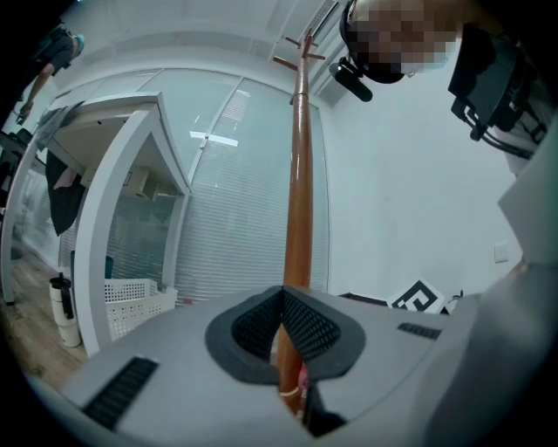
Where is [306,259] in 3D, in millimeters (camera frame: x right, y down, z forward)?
(28, 38, 133)

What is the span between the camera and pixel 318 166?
1.06m

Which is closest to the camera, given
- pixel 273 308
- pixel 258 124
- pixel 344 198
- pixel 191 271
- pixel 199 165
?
pixel 273 308

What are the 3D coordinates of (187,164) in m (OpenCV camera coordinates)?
(-0.562, -0.357, 0.659)

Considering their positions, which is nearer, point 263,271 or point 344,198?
point 263,271

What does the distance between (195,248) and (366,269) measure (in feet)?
3.46

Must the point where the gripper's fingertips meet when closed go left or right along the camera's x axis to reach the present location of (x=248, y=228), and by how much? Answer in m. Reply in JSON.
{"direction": "left", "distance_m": 0.191}

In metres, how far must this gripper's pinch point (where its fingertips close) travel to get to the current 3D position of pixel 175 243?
0.63

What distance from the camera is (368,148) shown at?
2.906 feet

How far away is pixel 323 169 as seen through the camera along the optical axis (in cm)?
107.8

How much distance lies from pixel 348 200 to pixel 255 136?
893 mm

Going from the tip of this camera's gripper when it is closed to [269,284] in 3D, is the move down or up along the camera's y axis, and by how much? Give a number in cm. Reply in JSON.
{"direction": "down", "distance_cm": 30.2}

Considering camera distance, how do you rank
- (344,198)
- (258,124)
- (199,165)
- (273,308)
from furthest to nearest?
1. (344,198)
2. (258,124)
3. (199,165)
4. (273,308)

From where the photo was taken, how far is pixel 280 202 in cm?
84.6

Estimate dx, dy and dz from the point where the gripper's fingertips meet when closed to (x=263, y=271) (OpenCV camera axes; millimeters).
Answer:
(-102, 225, 617)

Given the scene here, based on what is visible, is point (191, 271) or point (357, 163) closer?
point (191, 271)

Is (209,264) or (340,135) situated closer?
(209,264)

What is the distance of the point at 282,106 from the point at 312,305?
1583 mm

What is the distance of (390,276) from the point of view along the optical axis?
0.63m

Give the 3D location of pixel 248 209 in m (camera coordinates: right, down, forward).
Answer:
(-0.183, -0.080, 0.761)

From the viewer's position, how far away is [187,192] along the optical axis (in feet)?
1.91

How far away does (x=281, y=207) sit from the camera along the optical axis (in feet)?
2.77

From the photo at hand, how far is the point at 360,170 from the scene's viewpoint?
3.053 feet

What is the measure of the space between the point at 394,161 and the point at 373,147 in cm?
23.6

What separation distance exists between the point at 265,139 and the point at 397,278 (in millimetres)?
1299

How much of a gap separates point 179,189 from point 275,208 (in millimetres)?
545

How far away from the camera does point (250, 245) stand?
72.8cm
